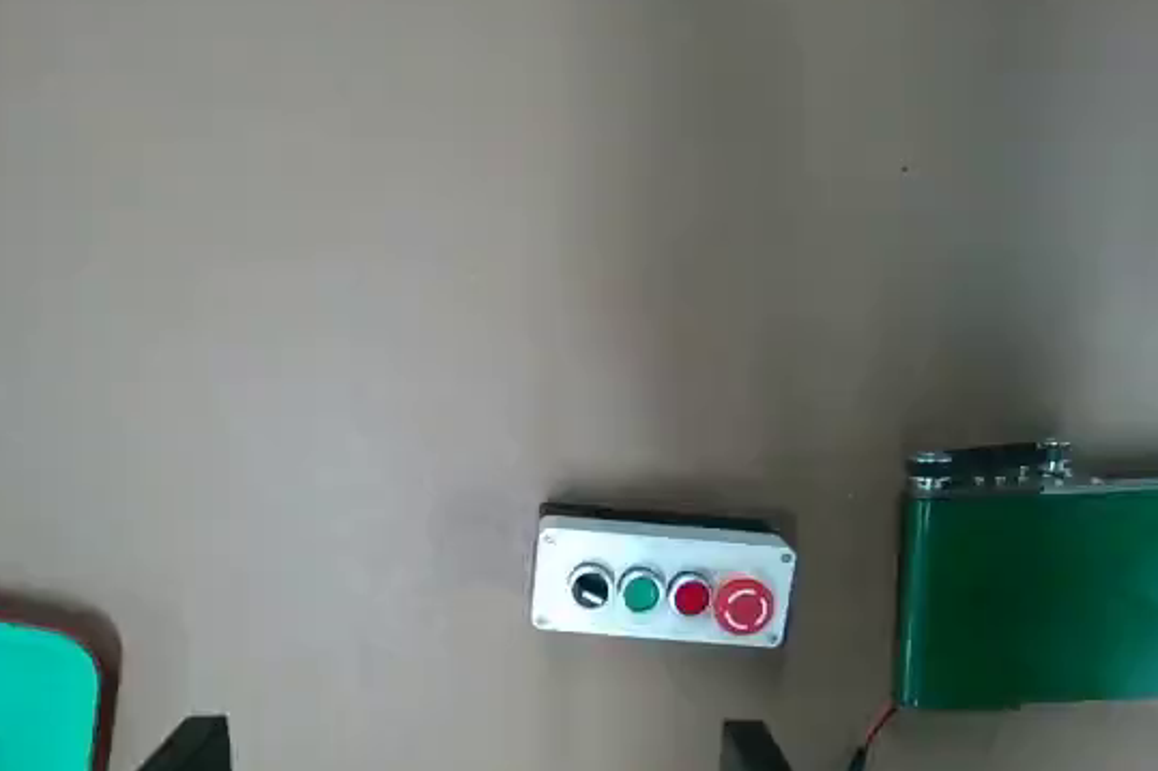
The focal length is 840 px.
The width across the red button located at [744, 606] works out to 1.5in.
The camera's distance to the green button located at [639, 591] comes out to 21.4in.
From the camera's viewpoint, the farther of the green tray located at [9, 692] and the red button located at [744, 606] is the green tray.
